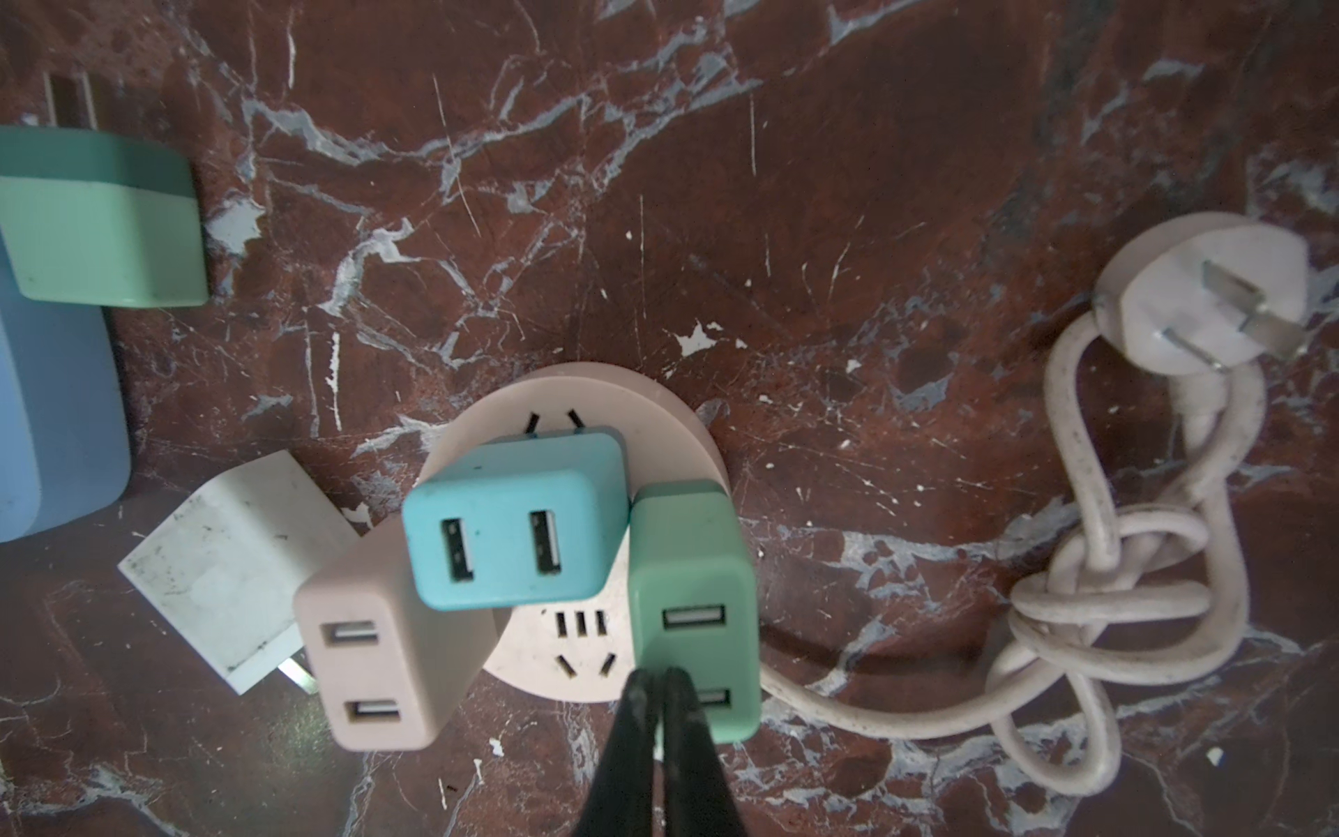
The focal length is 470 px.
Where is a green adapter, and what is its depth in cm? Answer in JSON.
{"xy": [690, 565], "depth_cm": 9.2}
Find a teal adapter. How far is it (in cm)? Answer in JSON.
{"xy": [518, 518], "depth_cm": 9.1}
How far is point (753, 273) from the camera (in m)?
0.150
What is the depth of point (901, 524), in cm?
16.4
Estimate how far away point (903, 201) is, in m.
0.143
